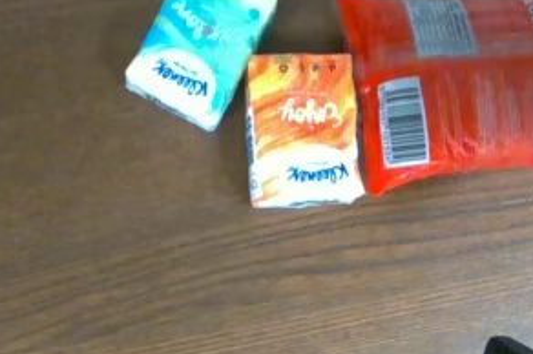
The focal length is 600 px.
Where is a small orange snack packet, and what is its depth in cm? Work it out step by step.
Location: (302, 92)
Opposite edges: (297, 56), (307, 205)
Apparent span = √((307 - 297)² + (205 - 56)²) = 149 px
True span ≈ 7.6 cm
Depth = focal length × true span / apparent span = 600 × 7.6 / 149 = 30.6 cm
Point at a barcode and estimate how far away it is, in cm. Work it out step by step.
Location: (402, 103)
Opposite edges: (397, 81), (409, 164)
Apparent span = √((409 - 397)² + (164 - 81)²) = 84 px
True span ≈ 4.2 cm
Depth = focal length × true span / apparent span = 600 × 4.2 / 84 = 30.0 cm
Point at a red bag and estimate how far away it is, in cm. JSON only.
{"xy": [491, 92], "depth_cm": 29.4}
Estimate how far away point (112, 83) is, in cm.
32.0
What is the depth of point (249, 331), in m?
0.296
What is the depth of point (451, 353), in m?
0.301
